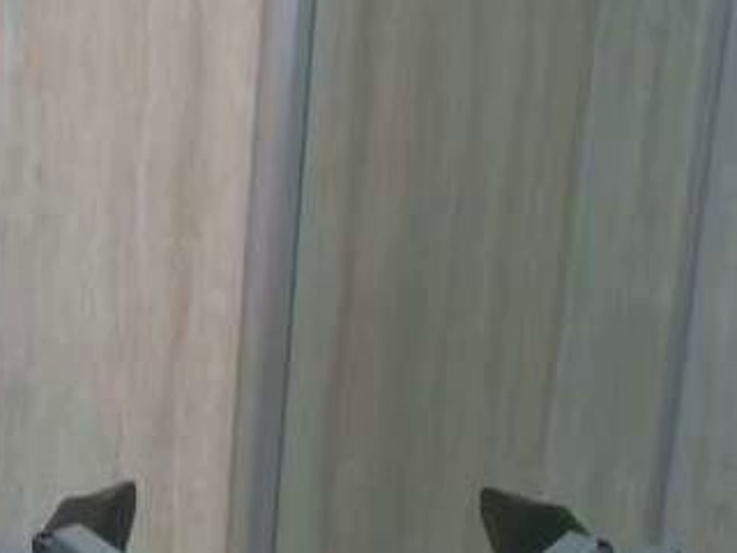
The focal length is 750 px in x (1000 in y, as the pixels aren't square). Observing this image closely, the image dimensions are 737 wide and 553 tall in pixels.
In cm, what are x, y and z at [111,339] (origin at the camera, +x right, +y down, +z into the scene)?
(-21.4, 3.9, 60.5)

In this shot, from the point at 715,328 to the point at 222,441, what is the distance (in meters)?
0.43

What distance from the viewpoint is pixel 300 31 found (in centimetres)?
69.0

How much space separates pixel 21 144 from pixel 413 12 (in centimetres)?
32.5

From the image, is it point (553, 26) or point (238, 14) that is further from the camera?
point (238, 14)

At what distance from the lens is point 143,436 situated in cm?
64.6

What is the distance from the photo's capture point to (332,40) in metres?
0.68

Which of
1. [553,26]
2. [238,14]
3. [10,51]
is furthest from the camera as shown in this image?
[238,14]

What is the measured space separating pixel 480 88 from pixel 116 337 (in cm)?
33.3

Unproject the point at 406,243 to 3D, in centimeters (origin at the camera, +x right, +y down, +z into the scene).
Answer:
(3.0, -2.2, 64.7)

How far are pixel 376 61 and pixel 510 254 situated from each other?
17.4 cm

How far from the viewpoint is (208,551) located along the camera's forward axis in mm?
730

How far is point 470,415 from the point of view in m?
0.62

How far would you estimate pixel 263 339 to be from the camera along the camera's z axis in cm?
71.2

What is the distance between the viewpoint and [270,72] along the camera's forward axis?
694 mm

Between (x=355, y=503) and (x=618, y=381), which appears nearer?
(x=618, y=381)

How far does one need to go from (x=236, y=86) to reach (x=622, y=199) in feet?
1.11

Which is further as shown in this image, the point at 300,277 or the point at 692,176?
the point at 300,277

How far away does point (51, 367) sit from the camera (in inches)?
22.18

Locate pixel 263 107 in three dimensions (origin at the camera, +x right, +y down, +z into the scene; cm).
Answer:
(-10.0, -12.0, 69.8)

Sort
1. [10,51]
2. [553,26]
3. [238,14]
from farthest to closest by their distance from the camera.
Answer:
[238,14] → [553,26] → [10,51]

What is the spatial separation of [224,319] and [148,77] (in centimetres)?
19.1

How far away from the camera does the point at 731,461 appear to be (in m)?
0.53
